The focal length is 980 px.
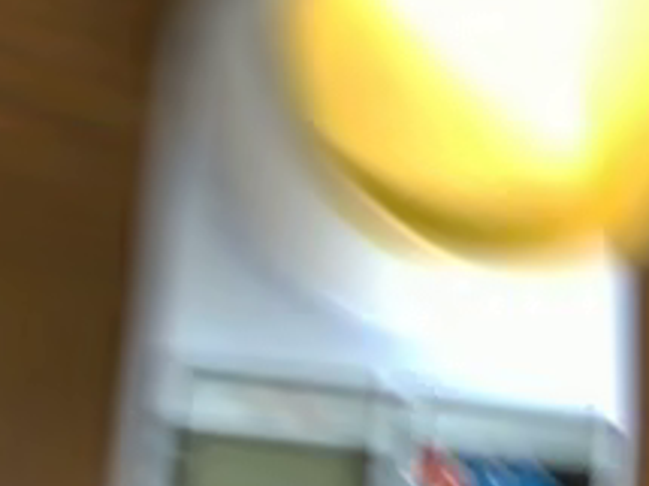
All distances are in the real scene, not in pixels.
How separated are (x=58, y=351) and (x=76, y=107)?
0.257 ft

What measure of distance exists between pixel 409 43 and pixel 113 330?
0.401ft

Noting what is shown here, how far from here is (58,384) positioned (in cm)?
28.5

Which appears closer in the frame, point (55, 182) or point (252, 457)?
point (252, 457)

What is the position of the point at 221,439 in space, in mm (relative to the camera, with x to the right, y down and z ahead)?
(-29, 55, 275)

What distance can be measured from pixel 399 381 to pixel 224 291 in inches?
2.31

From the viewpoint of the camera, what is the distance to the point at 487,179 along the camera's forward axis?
0.289m

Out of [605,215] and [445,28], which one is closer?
[605,215]

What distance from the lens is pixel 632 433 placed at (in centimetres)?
33.4

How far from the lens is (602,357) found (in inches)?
12.33

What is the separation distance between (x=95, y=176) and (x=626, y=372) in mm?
180

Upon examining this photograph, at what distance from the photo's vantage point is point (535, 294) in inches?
11.92

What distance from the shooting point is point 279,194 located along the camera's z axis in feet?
0.942

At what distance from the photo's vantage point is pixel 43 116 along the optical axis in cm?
30.7

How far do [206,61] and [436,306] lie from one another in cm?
10.2

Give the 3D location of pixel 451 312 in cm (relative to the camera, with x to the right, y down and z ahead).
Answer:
(3.8, 2.1, 29.9)

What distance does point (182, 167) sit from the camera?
11.55 inches

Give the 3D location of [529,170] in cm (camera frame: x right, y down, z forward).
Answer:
(6.2, -2.2, 29.8)

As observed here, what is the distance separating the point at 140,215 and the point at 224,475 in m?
0.086

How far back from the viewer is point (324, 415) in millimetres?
284
